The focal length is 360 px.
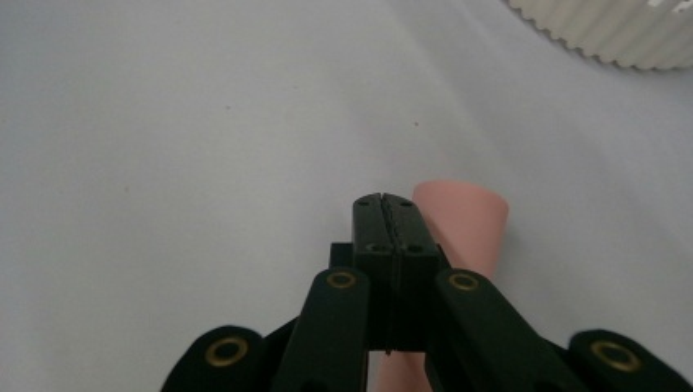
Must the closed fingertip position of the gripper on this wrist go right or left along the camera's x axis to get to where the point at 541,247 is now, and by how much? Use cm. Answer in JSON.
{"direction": "right", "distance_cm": 6.1}

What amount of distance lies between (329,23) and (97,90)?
106mm

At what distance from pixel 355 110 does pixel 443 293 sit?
0.096 m

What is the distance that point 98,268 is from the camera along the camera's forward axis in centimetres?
13.1

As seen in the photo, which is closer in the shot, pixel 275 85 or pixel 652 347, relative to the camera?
pixel 652 347

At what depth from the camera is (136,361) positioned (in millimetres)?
121

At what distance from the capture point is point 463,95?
14.4 cm

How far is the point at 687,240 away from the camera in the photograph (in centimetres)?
12.3

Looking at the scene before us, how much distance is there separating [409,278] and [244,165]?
0.090 meters

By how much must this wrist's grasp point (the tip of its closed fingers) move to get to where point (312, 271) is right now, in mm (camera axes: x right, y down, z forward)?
(-21, 21, 14)

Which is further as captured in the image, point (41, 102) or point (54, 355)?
point (41, 102)

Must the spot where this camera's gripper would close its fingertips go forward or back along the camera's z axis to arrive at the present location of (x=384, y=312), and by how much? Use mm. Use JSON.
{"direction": "back", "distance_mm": 37}

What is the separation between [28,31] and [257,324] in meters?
0.175

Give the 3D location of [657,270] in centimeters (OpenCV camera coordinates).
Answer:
(10.7, 2.6, 12.1)

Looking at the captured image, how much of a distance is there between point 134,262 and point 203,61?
89mm

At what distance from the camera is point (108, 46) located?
0.161 meters

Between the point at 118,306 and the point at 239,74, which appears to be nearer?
the point at 118,306

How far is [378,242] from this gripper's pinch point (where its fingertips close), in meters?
0.035

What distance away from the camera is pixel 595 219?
0.127 m

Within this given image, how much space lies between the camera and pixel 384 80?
0.148m

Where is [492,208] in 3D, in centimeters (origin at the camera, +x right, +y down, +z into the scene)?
(3.7, 0.3, 9.0)

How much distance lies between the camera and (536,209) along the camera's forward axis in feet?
0.424

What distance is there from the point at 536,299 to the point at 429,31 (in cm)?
11.6

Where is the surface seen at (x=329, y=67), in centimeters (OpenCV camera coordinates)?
(-0.7, -5.5, 15.1)

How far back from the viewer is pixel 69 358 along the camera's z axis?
0.402 ft
